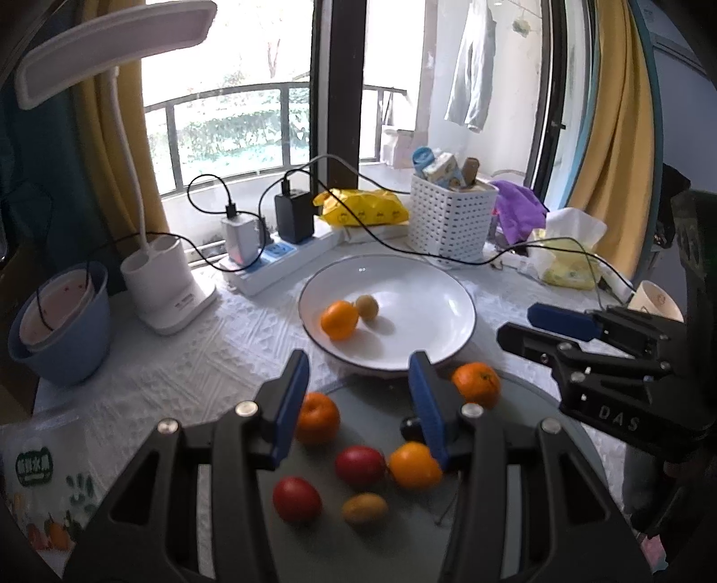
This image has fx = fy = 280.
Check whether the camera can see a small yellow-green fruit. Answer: Yes
